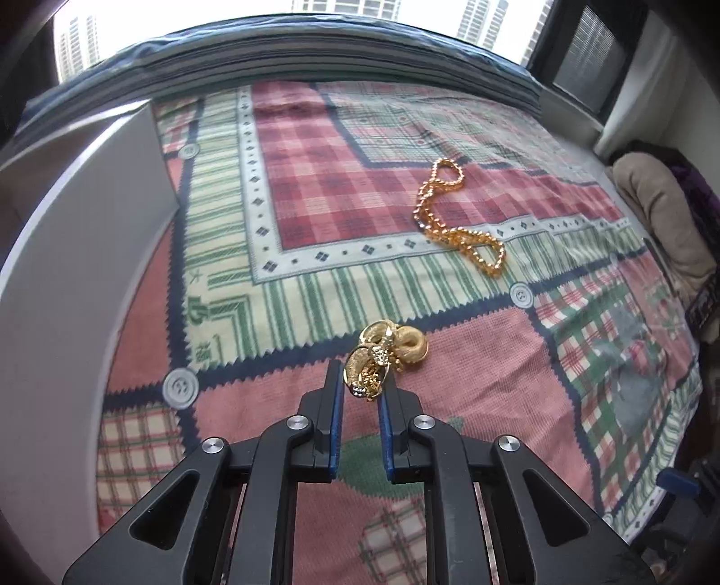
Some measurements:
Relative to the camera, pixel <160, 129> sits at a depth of 0.243 meters.
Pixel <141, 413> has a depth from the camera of 0.112 meters.
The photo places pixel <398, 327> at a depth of 0.157 meters.
